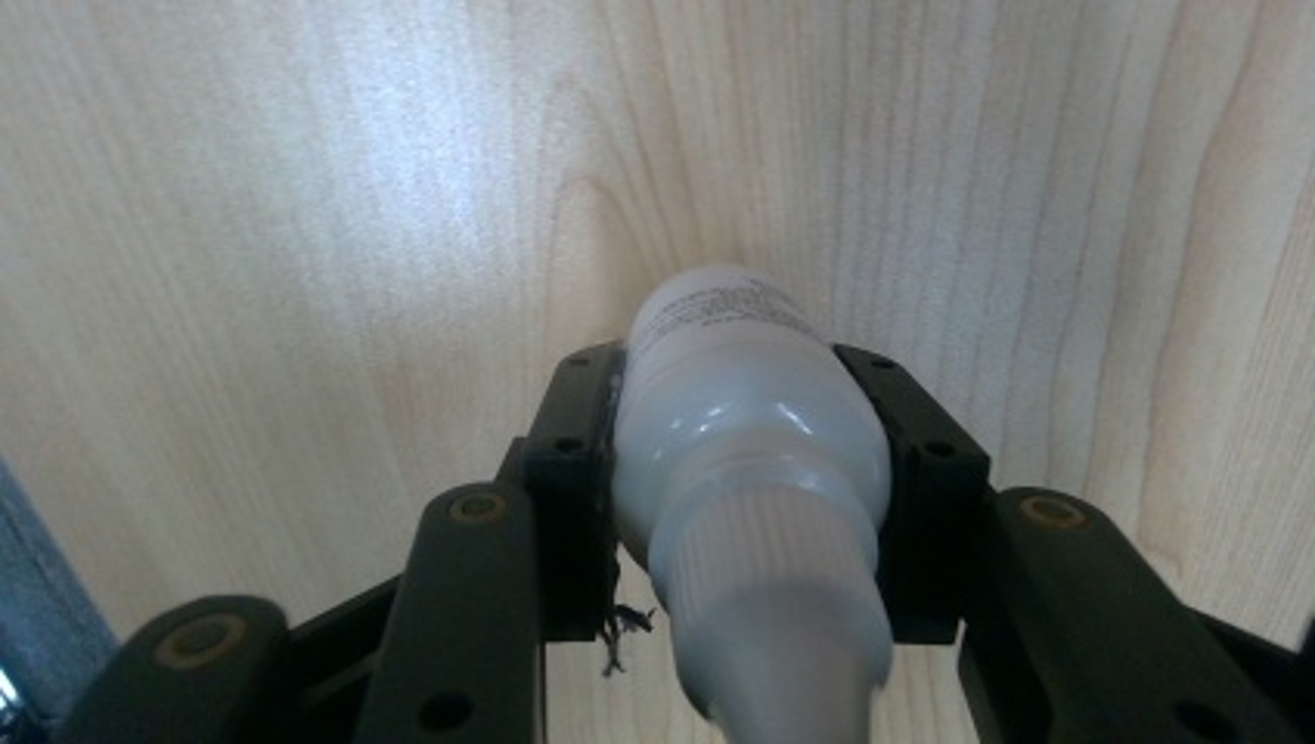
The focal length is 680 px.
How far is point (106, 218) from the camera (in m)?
0.117
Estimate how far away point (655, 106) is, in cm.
11.3
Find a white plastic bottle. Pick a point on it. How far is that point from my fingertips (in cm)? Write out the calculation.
Where the fingertips would meet: pixel (709, 410), depth: about 11.2 cm
White plastic bottle: pixel (752, 485), depth: about 6.6 cm
Forward = object depth - fingertip depth = 6.6 - 11.2 = -4.6 cm
Right of the fingertips: about 0.1 cm
Down from the fingertips: about 0.5 cm
Total distance = sqrt(forward^2 + right^2 + down^2) = sqrt((-4.6)^2 + 0.1^2 + 0.5^2) = 4.6 cm
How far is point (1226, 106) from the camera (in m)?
0.116
